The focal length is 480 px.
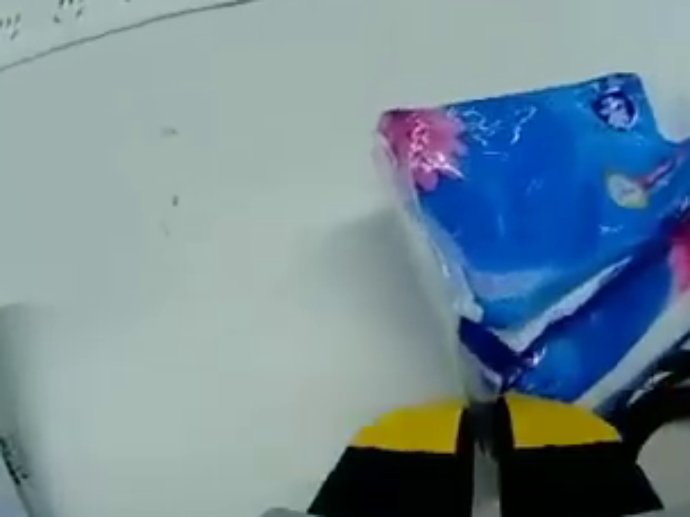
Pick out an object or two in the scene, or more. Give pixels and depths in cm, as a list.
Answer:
- built-in socket strip [121,10]: 20.4 cm

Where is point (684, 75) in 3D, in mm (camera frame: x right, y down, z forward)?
(206, -111, 225)

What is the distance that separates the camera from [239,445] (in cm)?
13.7

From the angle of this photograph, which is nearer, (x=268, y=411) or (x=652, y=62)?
(x=268, y=411)

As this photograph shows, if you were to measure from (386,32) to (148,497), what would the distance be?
0.21 meters

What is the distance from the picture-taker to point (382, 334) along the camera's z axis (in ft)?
0.51

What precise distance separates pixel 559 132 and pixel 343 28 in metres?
0.12

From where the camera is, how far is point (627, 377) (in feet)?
0.43

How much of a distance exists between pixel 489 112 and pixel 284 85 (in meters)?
0.09

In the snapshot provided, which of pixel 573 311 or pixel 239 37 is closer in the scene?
pixel 573 311

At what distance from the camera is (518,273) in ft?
0.39

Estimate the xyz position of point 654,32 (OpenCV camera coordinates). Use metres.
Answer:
(0.198, -0.148, 0.241)

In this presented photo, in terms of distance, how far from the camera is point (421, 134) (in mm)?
133

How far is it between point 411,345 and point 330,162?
2.91 inches

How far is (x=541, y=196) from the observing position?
0.426 ft

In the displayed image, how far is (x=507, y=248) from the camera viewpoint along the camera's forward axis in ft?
0.39

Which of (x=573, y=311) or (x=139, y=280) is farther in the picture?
(x=139, y=280)

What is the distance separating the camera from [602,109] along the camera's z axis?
14.5 cm
